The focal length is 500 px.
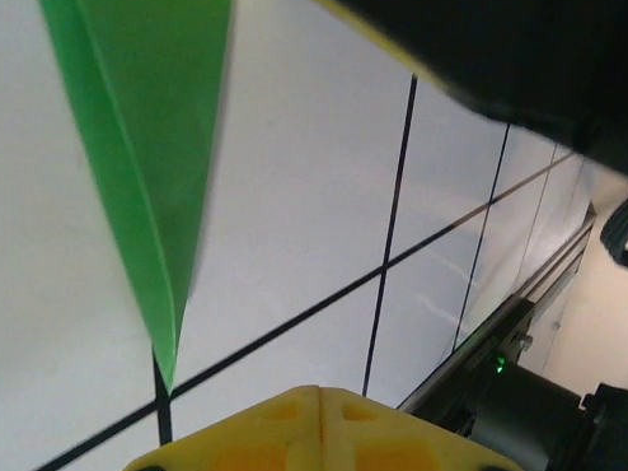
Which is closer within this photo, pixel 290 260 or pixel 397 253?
pixel 290 260

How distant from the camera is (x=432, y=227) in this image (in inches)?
8.60

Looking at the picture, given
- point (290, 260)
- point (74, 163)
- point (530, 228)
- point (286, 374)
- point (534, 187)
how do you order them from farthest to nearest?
1. point (530, 228)
2. point (534, 187)
3. point (286, 374)
4. point (290, 260)
5. point (74, 163)

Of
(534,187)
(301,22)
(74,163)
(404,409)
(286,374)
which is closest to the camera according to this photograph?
(74,163)

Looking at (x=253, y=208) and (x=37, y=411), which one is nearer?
(x=37, y=411)

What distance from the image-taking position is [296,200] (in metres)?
0.139

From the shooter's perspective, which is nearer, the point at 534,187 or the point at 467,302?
the point at 467,302

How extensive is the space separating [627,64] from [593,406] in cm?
30.6

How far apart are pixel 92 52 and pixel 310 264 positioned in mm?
91

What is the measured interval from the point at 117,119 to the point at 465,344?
29.0 cm

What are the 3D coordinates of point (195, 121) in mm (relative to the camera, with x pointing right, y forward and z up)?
(-24, 102, 23)

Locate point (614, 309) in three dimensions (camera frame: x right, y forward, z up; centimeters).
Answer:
(35.0, 58.8, -8.7)

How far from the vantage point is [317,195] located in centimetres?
14.5

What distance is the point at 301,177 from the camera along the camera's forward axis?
0.449ft

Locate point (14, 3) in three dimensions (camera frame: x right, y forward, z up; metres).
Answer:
(-0.044, 0.071, 0.034)

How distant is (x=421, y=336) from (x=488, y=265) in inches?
3.07

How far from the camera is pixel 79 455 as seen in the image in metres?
0.111

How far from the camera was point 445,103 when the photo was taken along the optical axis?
18.7 cm

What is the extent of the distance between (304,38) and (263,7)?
0.015 m

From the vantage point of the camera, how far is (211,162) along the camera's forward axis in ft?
0.363

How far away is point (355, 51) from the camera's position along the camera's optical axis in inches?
5.34

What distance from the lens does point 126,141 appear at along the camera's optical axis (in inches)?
3.62

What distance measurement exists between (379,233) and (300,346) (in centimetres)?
4.9
